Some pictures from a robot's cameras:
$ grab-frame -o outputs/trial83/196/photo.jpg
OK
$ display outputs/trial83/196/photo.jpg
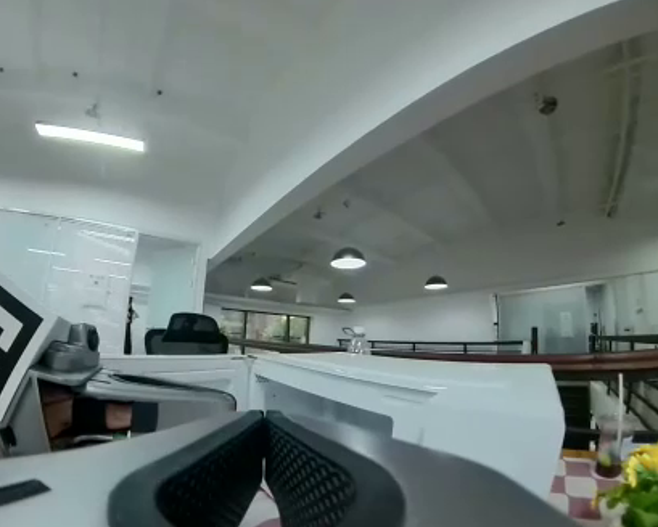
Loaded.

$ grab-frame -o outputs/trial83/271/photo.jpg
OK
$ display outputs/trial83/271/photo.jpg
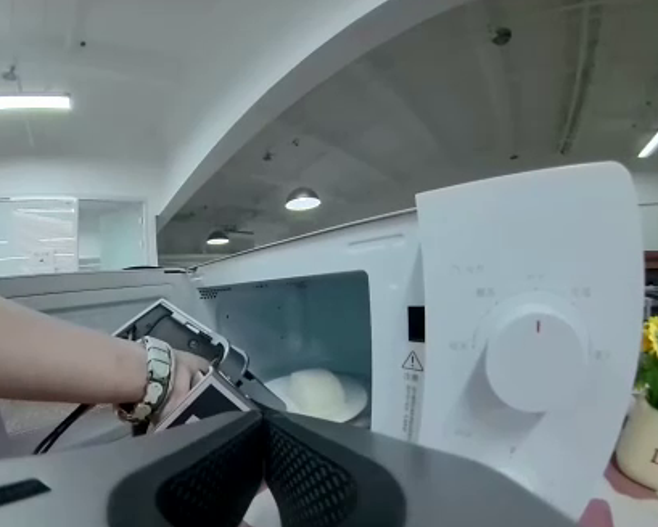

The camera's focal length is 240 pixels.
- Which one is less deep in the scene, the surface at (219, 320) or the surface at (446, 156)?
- the surface at (219, 320)
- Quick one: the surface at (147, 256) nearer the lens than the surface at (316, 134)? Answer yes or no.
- yes
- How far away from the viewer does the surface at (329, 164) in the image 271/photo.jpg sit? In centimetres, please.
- around 494 cm
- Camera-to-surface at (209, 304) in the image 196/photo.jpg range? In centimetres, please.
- around 493 cm
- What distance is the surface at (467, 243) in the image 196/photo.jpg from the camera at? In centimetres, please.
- around 582 cm
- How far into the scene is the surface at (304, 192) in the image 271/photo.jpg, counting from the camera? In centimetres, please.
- around 335 cm
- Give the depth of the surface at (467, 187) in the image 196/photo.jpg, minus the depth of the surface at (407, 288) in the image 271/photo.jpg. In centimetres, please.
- 396 cm
